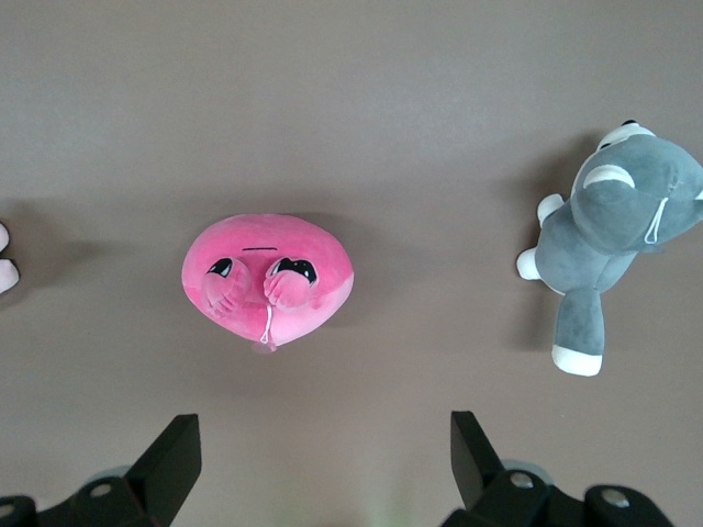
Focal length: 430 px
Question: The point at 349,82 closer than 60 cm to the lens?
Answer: Yep.

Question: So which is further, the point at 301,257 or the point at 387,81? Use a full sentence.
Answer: Out of the point at 301,257 and the point at 387,81, the one further from the camera is the point at 387,81.

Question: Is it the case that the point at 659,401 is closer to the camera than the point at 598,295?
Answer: Nope.

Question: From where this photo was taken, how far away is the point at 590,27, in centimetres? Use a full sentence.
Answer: The camera is separated from the point at 590,27 by 48.5 cm.

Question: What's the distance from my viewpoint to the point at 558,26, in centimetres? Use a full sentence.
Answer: From the viewpoint of this photo, the point at 558,26 is 48.6 cm away.

